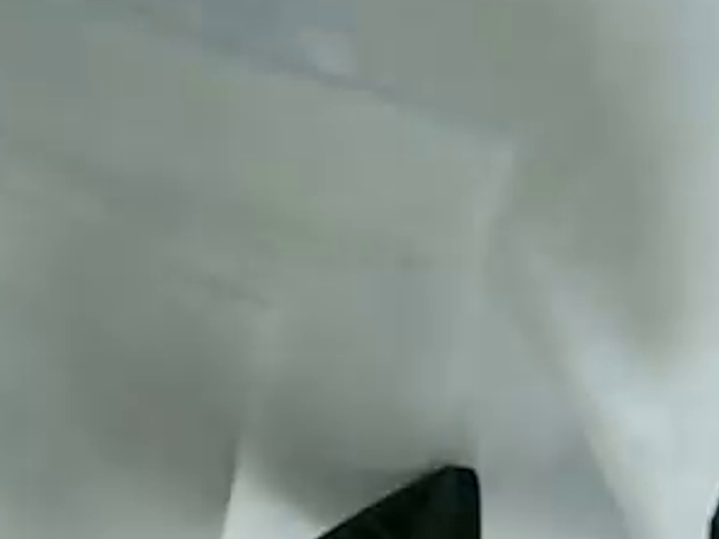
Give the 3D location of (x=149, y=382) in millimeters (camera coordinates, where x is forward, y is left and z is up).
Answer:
(141, 26, -14)

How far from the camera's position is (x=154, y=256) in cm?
13.9

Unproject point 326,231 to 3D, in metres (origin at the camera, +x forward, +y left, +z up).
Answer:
(0.139, 0.004, 0.005)

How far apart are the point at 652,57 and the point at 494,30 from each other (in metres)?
0.020

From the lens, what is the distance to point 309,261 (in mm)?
139

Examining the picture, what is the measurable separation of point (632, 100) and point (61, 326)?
0.248 ft

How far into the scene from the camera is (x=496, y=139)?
137mm

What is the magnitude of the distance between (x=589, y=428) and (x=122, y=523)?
6.0 cm

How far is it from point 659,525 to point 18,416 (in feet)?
0.274

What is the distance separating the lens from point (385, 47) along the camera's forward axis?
0.444 feet

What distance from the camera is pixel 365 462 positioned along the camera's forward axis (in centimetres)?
14.3

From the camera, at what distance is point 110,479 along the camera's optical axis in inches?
5.52

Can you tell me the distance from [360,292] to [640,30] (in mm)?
48

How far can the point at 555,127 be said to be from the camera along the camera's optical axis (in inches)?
5.39

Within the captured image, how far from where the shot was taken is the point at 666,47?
136 mm

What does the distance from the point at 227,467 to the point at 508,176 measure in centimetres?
5.1

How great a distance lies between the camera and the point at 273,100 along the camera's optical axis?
13.6 centimetres

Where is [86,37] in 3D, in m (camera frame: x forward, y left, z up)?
(0.134, 0.031, 0.027)
